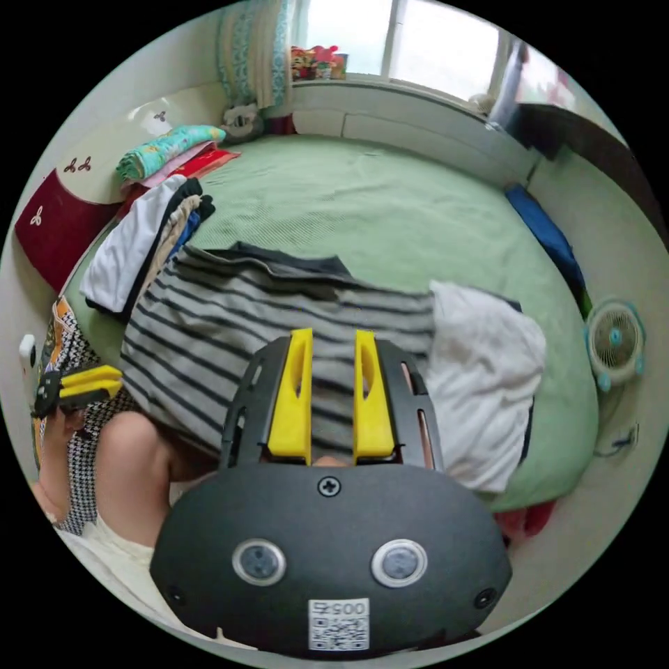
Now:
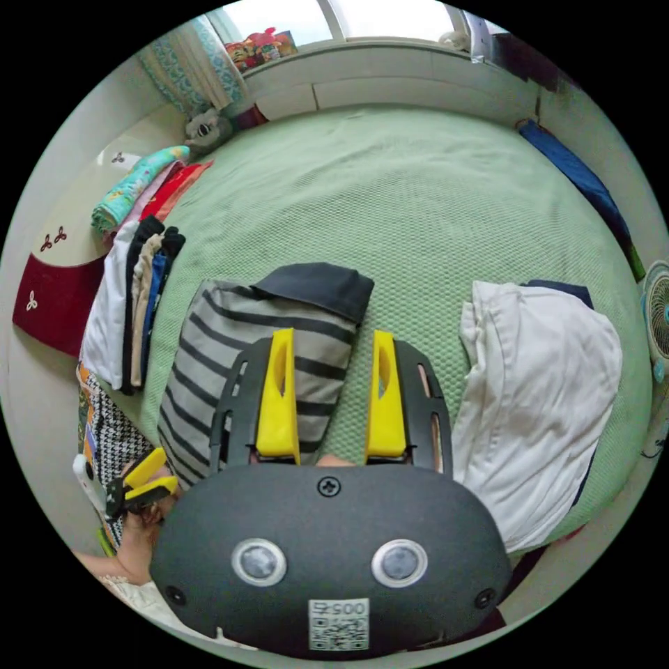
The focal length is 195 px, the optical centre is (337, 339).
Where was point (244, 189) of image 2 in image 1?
[274, 187]
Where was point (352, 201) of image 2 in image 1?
[361, 221]
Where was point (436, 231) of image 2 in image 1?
[414, 251]
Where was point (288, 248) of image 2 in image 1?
[312, 239]
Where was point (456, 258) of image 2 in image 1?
[423, 269]
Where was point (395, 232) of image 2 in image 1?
[387, 247]
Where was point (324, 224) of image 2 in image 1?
[340, 230]
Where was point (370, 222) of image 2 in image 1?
[372, 237]
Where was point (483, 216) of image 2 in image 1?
[447, 249]
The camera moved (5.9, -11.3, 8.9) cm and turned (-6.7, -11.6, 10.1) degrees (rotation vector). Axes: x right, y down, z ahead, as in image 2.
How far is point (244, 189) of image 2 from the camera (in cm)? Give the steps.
Same point in image 1: (274, 187)
Lens distortion: too large to triangulate
Estimated depth ≈ 40.0 cm
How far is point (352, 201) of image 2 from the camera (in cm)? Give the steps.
Same point in image 1: (361, 221)
Lens distortion: too large to triangulate
Estimated depth ≈ 28.8 cm
